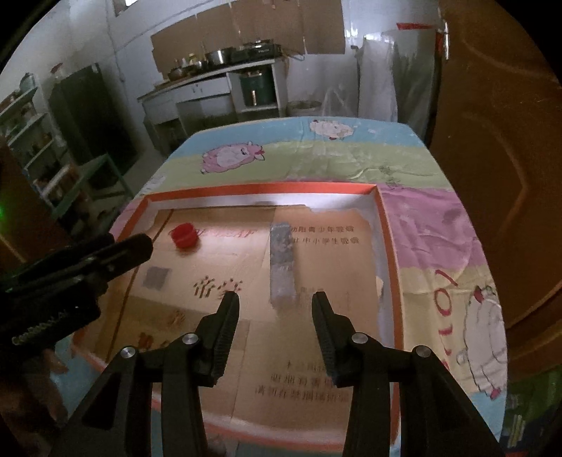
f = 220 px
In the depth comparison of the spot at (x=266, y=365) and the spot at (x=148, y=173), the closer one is the spot at (x=266, y=365).
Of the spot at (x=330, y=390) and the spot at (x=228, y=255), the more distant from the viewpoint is the spot at (x=228, y=255).
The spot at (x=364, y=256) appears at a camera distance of 186 mm.
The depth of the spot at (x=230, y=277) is 192 mm.
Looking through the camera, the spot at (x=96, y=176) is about 1666 mm away.
